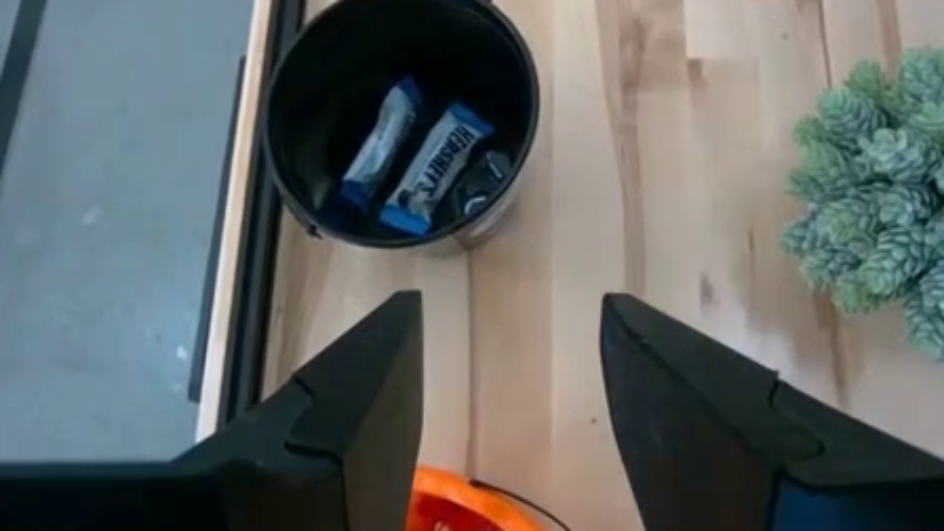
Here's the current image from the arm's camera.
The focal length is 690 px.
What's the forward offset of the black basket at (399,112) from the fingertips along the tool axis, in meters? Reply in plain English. Looking down the gripper's axis, the fingertips are behind the black basket at (399,112) by 0.341 meters.
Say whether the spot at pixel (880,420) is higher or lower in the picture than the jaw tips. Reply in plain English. In the picture, the spot at pixel (880,420) appears lower than the jaw tips.
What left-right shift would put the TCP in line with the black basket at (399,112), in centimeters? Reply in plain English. The sideways correction needed to align the end effector with the black basket at (399,112) is 4.6 centimeters to the left.
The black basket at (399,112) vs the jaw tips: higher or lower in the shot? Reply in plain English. The black basket at (399,112) is higher in the shot.
